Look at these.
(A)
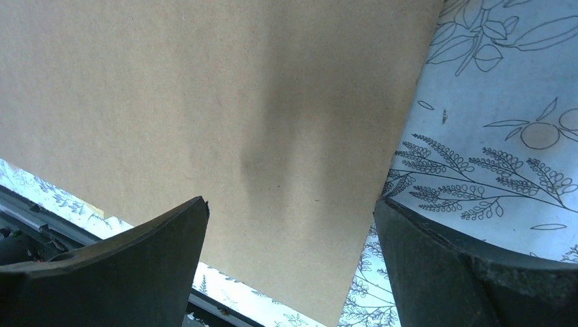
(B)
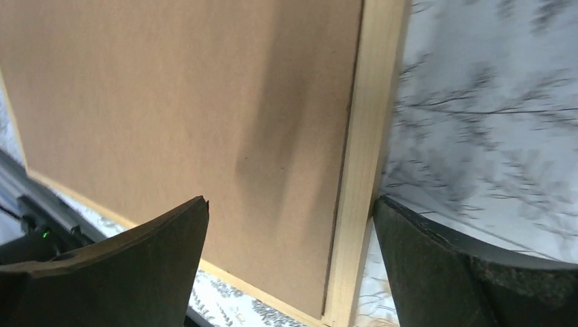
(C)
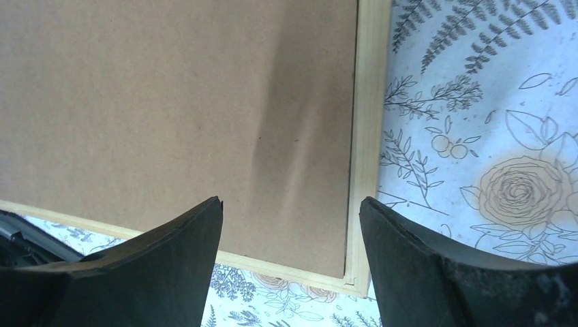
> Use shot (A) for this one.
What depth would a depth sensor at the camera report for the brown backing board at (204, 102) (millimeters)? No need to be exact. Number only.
187
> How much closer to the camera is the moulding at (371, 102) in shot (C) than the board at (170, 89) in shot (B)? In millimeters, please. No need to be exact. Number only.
32
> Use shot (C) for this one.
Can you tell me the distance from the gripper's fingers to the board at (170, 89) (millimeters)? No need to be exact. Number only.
119
